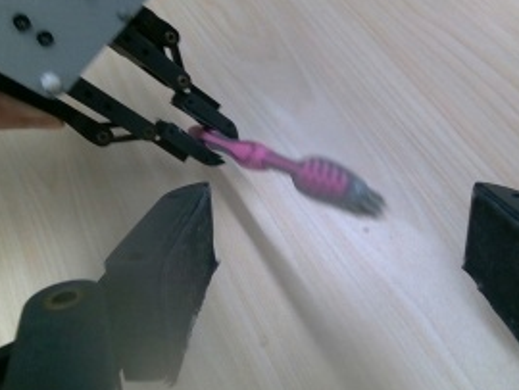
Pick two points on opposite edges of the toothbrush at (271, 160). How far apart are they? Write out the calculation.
Real size: about 12.4 cm
Endpoints: (189, 130), (383, 202)
Apparent size = sqrt((383 - 189)^2 + (202 - 130)^2) = 207 px
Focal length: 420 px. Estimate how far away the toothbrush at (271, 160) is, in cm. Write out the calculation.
Depth = focal length * real size / apparent size = 420 * 12.4 / 207 = 25.2 cm
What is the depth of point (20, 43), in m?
0.124
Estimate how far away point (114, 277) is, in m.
0.067
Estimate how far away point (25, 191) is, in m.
0.290
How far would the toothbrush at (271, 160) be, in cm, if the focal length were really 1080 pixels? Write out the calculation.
Depth = focal length * real size / apparent size = 1080 * 12.4 / 207 = 64.7 cm
